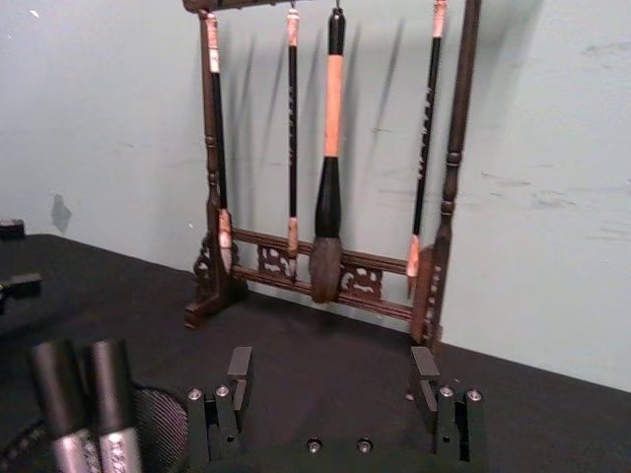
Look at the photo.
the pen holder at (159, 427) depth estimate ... 8.2 inches
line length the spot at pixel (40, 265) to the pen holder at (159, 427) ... 20.6 inches
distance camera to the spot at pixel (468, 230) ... 14.5 inches
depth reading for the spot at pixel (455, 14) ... 12.7 inches
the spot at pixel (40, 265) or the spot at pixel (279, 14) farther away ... the spot at pixel (40, 265)
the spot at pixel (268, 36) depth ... 16.3 inches
